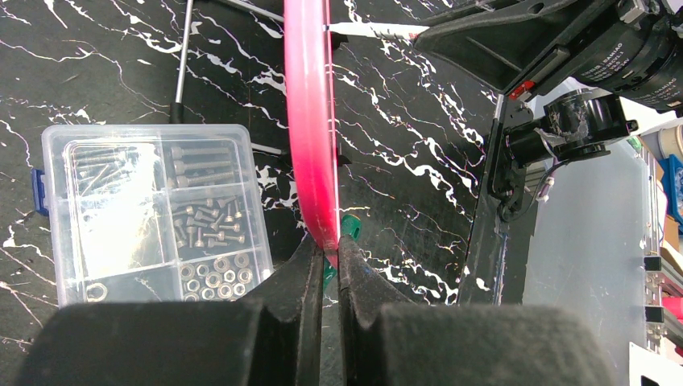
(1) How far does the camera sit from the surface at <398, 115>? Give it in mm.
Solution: Depth: 436 millimeters.
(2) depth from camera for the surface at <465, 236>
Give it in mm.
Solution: About 454 millimeters.
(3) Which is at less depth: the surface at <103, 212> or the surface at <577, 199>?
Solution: The surface at <103, 212> is nearer the lens.
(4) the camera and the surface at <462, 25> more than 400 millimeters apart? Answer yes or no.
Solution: no
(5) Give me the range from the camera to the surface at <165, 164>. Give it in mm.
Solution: The depth is 245 millimeters.
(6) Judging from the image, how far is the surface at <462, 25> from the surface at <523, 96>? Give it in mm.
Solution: Best guess: 75 millimeters.
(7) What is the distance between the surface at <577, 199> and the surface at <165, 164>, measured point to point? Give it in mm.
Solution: Estimated: 685 millimeters.
